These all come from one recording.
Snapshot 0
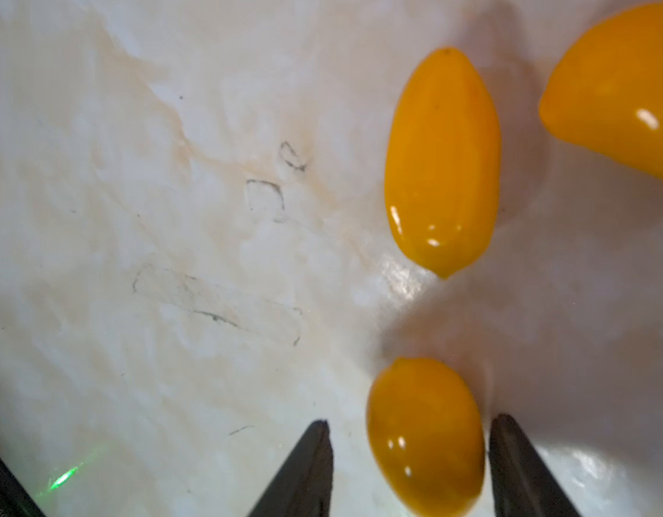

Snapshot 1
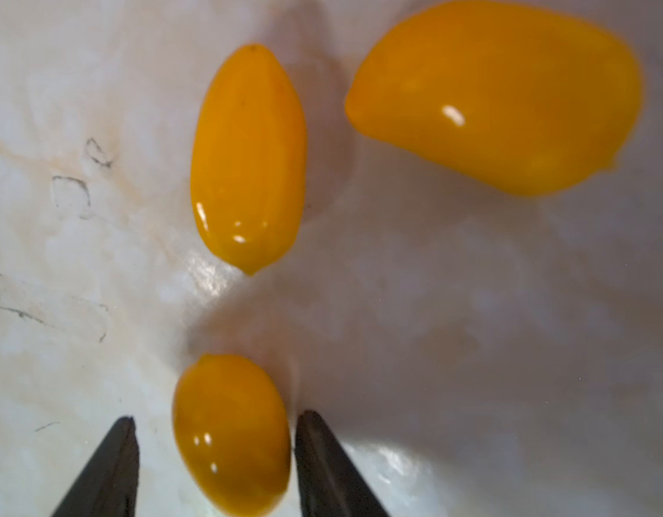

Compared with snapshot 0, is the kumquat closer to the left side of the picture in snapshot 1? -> yes
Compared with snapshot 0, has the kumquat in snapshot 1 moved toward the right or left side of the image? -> left
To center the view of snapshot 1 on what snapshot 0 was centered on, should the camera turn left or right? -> left
